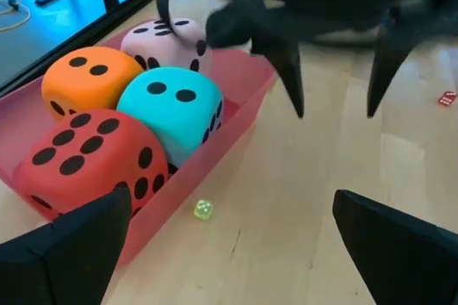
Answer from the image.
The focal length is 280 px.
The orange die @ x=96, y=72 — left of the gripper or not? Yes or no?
yes

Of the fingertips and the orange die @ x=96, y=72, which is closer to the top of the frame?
the orange die @ x=96, y=72

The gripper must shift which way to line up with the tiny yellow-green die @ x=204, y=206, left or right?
left

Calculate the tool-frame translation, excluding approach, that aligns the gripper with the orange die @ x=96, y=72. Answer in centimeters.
left by 9.8, up by 4.0

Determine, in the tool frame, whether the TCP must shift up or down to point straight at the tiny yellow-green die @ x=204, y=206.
down

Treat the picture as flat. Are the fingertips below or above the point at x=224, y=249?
above

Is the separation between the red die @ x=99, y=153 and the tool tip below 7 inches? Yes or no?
yes

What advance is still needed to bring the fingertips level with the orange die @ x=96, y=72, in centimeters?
13.8

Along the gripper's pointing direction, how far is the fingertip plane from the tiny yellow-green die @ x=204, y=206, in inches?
5.2

